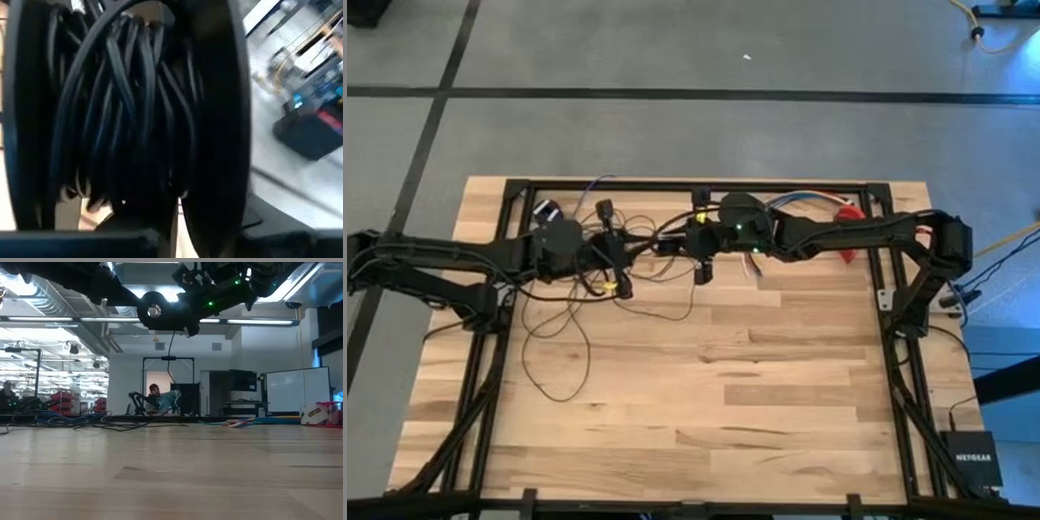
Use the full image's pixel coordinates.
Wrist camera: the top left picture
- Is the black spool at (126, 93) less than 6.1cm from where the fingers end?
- Yes.
